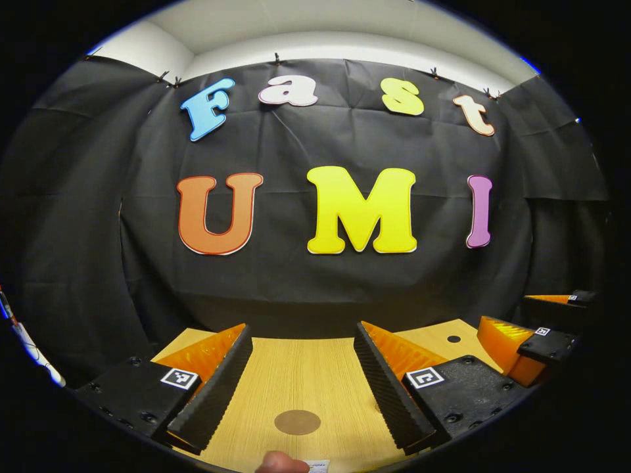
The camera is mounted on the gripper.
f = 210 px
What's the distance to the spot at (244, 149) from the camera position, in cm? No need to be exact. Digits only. 56
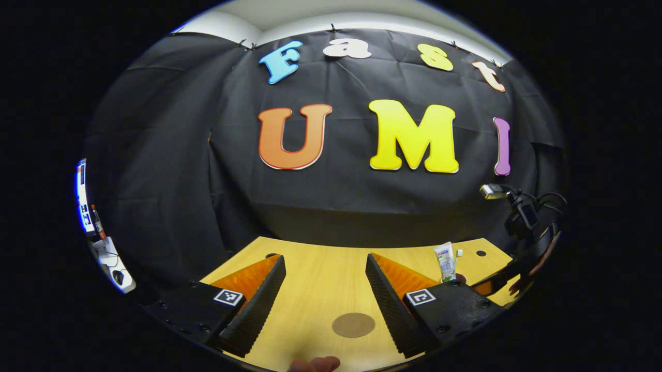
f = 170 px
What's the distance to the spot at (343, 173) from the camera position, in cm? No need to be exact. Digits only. 58
